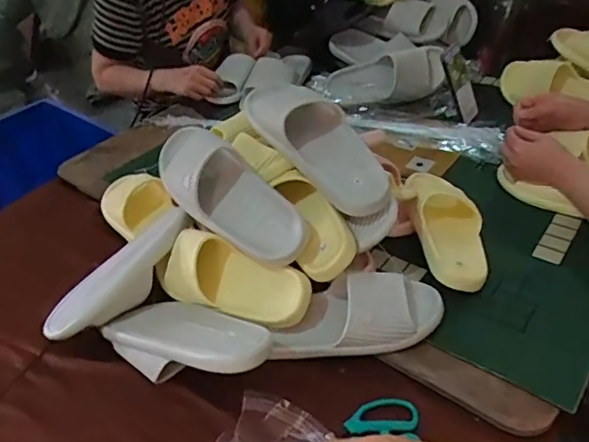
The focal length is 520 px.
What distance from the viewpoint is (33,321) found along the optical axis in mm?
785

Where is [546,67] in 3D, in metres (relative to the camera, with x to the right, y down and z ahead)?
(0.551, -0.335, 1.127)

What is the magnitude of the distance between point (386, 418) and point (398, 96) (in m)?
0.781

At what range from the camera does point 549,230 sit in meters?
0.824

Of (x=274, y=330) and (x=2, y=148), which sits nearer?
(x=274, y=330)

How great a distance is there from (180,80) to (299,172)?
0.620m

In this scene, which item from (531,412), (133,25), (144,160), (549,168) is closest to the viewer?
(531,412)

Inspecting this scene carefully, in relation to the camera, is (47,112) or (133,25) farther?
(47,112)

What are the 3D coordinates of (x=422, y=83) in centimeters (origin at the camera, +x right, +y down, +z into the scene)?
(28.9, -31.0, 116.5)

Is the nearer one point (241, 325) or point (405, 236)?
point (241, 325)

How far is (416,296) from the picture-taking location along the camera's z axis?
2.300 feet

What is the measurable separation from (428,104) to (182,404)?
842 millimetres

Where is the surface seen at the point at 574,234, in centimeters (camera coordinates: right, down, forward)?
(43.7, 2.1, 80.5)

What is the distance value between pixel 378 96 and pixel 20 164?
113.5cm

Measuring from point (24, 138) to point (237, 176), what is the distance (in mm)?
1158

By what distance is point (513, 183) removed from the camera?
900 mm

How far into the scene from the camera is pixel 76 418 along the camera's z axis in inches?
25.34

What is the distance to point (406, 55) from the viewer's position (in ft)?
3.729

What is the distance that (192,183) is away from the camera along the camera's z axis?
707 mm

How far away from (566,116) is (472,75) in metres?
0.293

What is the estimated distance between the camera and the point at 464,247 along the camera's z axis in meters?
0.773

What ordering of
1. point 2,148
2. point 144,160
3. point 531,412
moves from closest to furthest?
point 531,412 → point 144,160 → point 2,148

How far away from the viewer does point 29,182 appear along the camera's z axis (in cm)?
163.2
